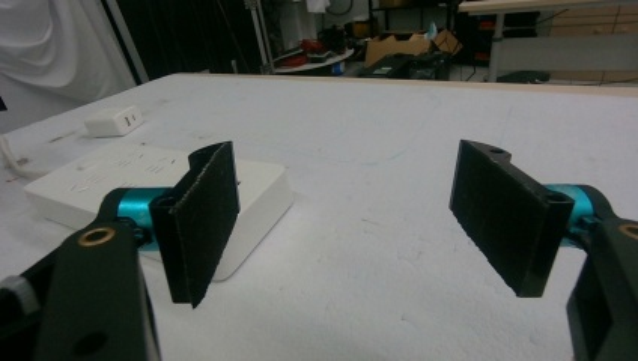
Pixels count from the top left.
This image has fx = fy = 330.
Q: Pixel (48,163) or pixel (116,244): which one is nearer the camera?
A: Pixel (116,244), by the look of it.
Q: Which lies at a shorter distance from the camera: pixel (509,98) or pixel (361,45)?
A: Pixel (509,98) sits closer.
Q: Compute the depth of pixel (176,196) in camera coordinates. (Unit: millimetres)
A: Maybe 78 mm.
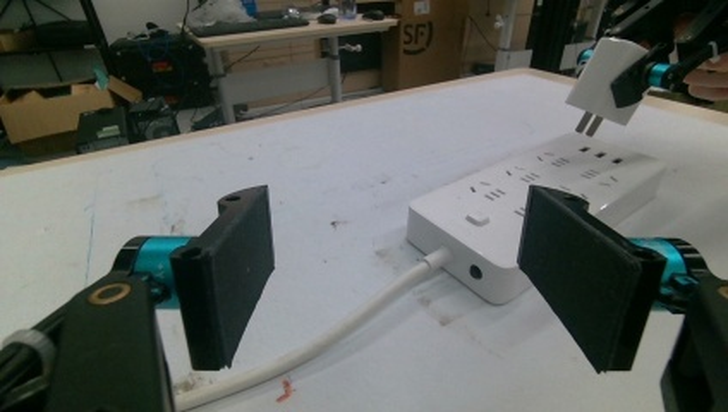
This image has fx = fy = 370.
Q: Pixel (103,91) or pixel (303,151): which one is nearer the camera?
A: Pixel (303,151), by the look of it.
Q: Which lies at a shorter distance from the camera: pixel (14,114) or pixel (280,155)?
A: Pixel (280,155) sits closer.
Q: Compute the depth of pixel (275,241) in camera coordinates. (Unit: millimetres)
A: Maybe 279 mm.
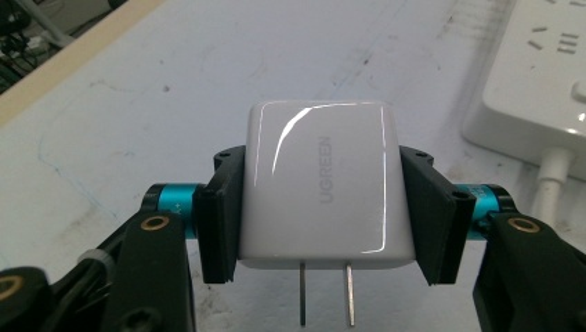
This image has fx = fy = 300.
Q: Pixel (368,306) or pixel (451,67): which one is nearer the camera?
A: Pixel (368,306), by the look of it.
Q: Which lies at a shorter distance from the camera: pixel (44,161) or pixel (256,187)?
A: Pixel (256,187) sits closer.
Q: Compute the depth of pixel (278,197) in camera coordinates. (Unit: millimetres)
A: Maybe 89 mm.
